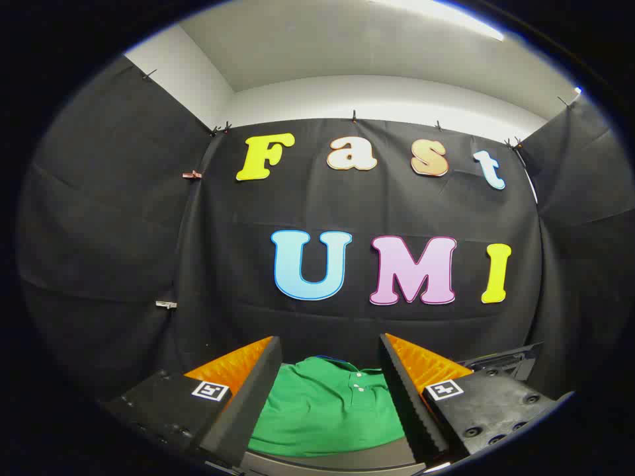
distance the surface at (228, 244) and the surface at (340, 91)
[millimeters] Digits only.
1366
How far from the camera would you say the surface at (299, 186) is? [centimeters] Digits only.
94
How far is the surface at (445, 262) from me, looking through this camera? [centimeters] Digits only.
75
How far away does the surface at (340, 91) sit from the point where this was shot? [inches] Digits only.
45
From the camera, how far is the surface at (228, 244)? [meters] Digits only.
0.91
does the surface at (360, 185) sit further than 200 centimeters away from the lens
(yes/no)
No.
